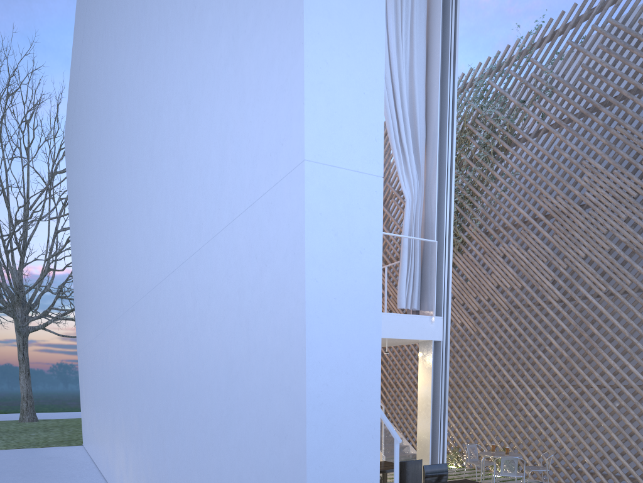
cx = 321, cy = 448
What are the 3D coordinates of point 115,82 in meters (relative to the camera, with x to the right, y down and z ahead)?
(-1.22, -2.16, 3.05)

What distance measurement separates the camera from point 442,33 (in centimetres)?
344

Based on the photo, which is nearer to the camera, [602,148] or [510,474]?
[510,474]

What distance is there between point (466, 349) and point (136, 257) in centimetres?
387

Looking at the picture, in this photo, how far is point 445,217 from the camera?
11.6 ft

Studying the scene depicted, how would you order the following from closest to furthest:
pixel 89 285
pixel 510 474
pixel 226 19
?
pixel 226 19
pixel 510 474
pixel 89 285

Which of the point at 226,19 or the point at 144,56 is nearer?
the point at 226,19

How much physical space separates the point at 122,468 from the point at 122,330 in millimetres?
1047

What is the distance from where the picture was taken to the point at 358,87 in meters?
1.07

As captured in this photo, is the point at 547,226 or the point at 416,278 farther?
the point at 547,226

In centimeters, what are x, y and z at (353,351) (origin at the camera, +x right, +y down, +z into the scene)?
(7, -21, 114)

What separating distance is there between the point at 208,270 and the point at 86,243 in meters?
4.40

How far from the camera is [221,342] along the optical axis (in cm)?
158

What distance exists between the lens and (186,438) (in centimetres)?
206

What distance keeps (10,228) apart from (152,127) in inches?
495

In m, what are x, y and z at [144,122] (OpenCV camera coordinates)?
(-0.82, -1.51, 2.39)

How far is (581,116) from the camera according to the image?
454 centimetres

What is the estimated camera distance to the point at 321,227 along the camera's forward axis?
107 cm

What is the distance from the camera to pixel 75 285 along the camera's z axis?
23.7ft

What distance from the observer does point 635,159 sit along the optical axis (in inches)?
163

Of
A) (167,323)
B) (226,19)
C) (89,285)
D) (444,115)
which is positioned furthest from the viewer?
(89,285)

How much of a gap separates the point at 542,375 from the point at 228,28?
431 centimetres

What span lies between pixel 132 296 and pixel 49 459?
169 inches
